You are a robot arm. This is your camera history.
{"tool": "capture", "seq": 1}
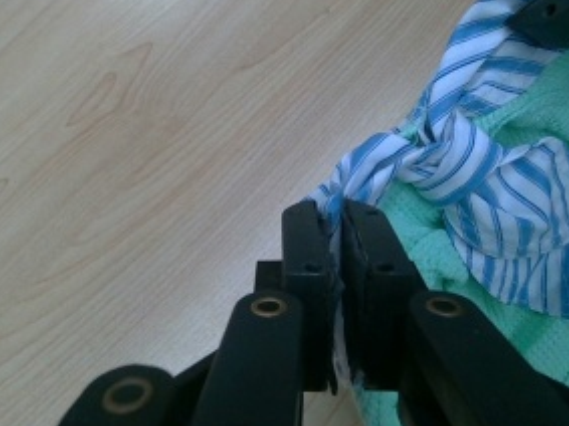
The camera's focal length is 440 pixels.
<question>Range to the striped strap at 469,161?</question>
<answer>4.1 inches</answer>
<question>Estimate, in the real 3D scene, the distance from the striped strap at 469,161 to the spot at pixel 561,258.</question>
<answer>2.4 inches</answer>
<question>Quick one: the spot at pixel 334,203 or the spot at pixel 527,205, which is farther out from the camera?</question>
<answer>the spot at pixel 527,205</answer>
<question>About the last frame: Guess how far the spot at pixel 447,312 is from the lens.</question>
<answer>2.7 inches</answer>
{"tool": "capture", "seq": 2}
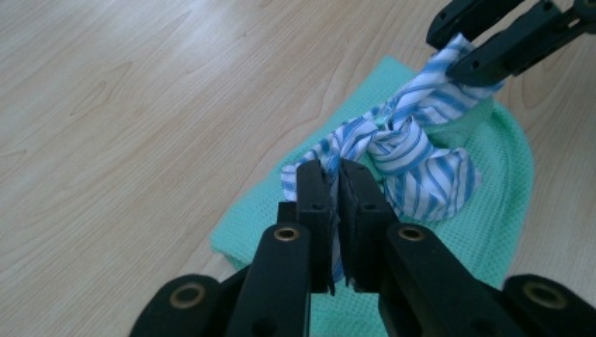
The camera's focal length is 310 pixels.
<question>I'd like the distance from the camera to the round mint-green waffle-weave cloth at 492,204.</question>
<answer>6.9 inches</answer>
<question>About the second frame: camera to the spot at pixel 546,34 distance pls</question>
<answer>4.4 inches</answer>
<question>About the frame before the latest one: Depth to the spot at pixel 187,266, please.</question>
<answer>7.5 inches</answer>
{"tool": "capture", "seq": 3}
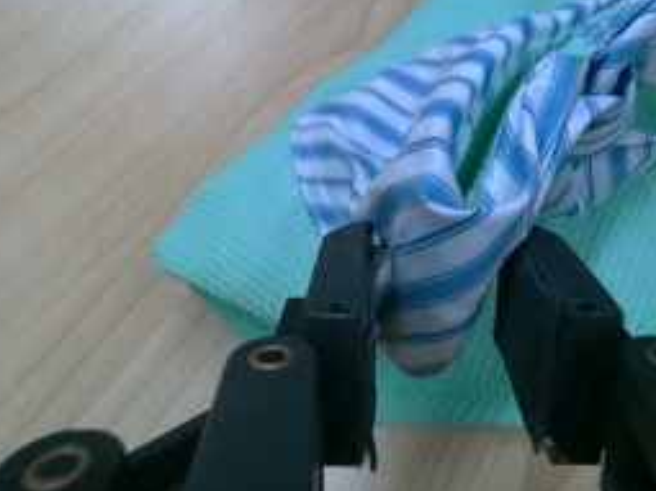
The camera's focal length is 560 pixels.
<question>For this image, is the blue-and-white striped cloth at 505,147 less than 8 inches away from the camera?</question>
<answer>yes</answer>
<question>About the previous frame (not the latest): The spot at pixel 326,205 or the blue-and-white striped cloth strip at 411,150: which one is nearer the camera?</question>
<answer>the spot at pixel 326,205</answer>
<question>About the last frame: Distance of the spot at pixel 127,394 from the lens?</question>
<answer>6.3 inches</answer>
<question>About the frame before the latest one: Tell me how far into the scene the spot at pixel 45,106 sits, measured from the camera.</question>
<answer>9.2 inches</answer>
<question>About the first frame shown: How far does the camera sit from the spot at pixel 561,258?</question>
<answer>5.4 inches</answer>
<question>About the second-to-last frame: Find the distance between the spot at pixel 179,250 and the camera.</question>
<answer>7.0 inches</answer>
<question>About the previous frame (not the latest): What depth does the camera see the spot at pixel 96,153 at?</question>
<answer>8.3 inches</answer>
